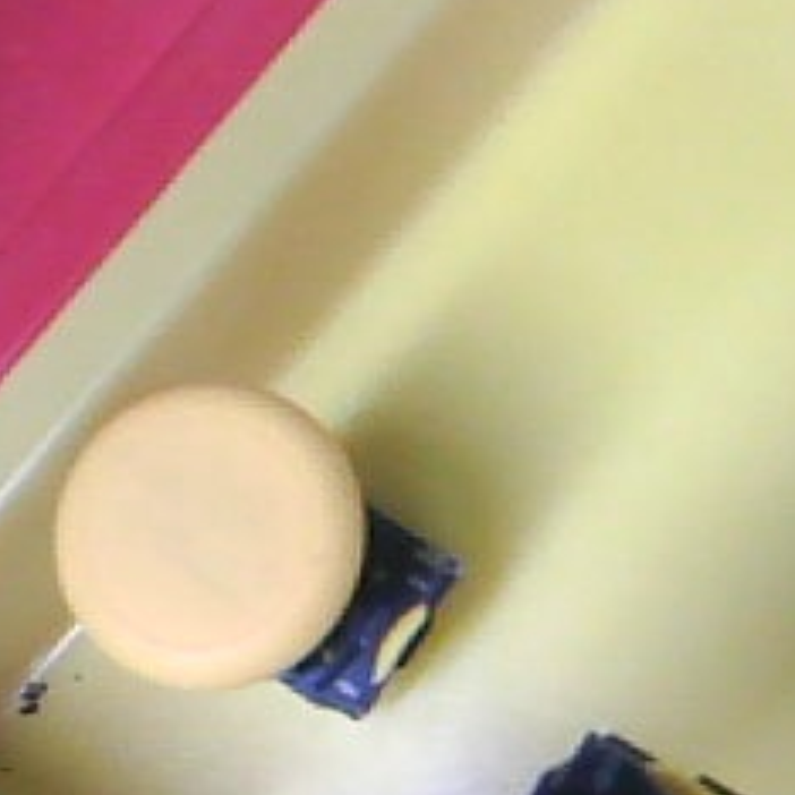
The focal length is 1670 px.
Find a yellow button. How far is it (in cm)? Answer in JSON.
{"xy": [212, 514], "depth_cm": 20.1}
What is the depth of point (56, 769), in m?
0.28
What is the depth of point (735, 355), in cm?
27.4
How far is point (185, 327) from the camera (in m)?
0.26
